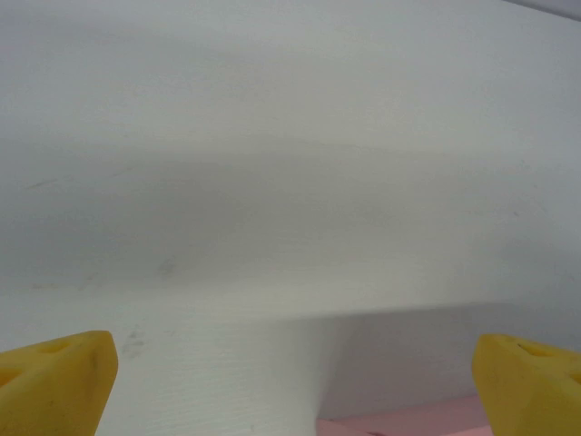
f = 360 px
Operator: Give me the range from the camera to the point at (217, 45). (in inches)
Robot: Somewhere near 13 in.
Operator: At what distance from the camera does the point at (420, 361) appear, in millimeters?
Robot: Roughly 271 mm.
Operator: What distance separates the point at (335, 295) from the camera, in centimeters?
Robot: Looks like 27 cm.
